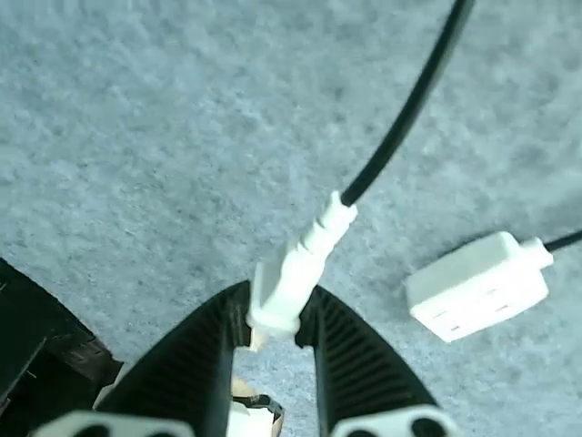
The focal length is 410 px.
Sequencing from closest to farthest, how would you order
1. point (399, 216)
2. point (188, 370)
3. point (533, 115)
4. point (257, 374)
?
point (188, 370)
point (533, 115)
point (399, 216)
point (257, 374)

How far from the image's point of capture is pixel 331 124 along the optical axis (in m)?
0.151

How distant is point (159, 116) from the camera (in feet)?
0.507

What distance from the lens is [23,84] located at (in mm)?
151

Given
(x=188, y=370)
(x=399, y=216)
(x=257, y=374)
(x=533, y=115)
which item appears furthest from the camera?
(x=257, y=374)

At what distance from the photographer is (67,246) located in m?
0.197

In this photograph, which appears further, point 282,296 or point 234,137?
point 234,137

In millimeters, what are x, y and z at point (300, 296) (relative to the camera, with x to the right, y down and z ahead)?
(0, 20, 108)

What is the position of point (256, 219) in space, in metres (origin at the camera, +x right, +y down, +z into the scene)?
(-0.019, 0.000, 0.179)

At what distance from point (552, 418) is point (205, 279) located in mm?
220

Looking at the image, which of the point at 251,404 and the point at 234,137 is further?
the point at 251,404

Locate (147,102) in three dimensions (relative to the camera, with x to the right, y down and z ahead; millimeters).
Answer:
(-57, -43, 152)

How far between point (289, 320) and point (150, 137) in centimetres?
9.4

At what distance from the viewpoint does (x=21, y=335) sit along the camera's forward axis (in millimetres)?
216

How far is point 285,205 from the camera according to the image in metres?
0.173

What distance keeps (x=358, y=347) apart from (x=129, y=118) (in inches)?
4.70

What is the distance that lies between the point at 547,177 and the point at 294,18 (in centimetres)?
10.9

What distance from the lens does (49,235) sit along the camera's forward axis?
0.194 m

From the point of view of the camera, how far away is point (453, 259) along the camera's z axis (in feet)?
0.556

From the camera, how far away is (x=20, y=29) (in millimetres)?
140

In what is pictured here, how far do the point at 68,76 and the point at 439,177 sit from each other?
14.2 cm

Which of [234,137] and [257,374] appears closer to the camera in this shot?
[234,137]

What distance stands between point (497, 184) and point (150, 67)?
0.135m
